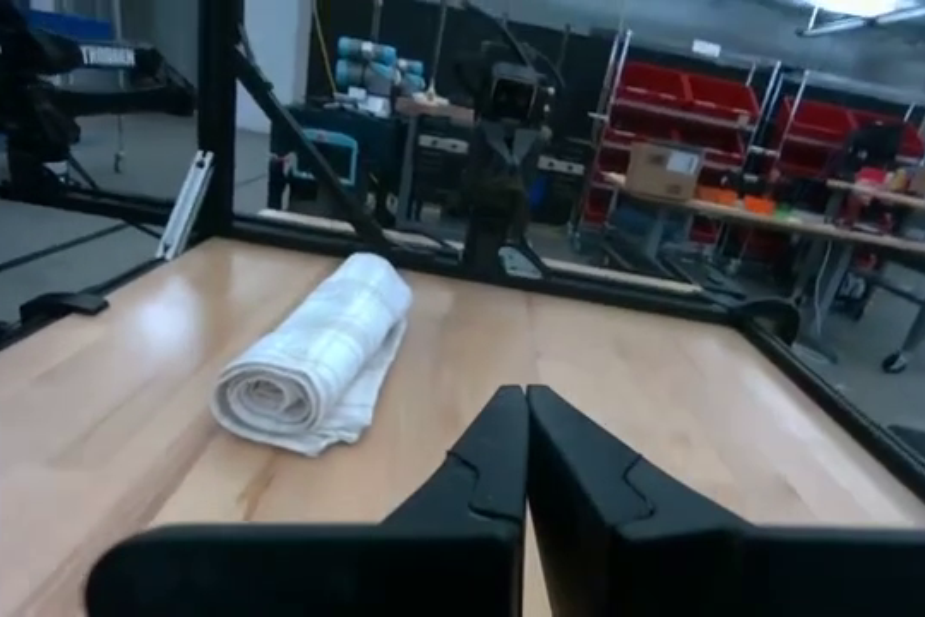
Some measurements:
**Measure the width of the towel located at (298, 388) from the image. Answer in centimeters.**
Approx. 9.8 centimeters

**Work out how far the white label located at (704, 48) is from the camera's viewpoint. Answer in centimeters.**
Approx. 407.4 centimeters

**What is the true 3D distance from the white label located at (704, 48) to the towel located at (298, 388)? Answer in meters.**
Approx. 4.604 meters

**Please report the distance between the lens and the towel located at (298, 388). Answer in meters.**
Approx. 0.356 meters

